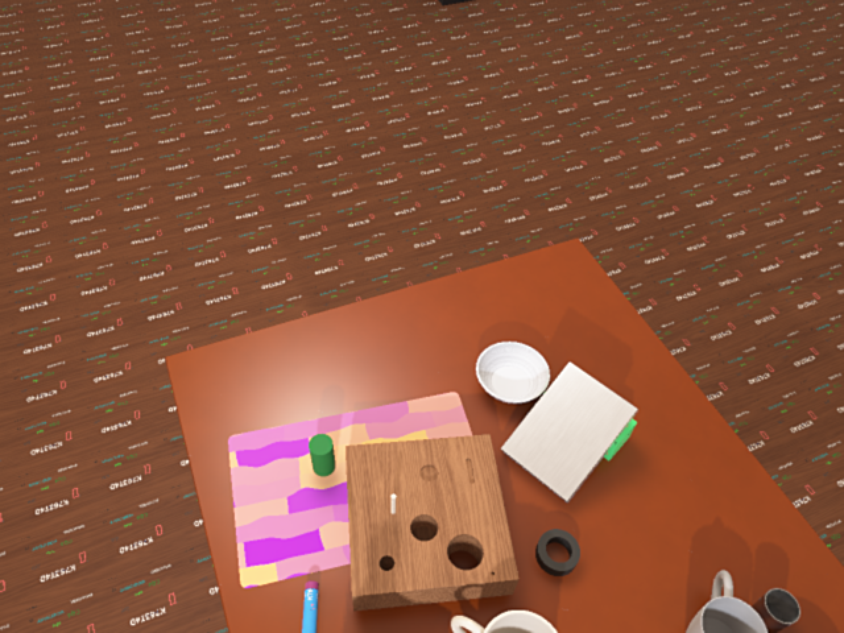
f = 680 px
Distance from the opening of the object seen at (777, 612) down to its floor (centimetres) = 3.9
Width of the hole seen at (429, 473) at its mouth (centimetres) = 2.3
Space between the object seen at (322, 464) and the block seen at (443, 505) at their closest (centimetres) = 1.5
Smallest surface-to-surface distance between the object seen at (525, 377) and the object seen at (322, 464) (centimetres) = 22.6
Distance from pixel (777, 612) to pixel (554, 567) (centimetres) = 26.5
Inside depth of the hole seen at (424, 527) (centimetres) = 3.6
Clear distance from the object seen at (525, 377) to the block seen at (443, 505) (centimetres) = 7.0
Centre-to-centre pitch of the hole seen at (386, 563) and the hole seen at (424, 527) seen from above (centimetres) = 6.0
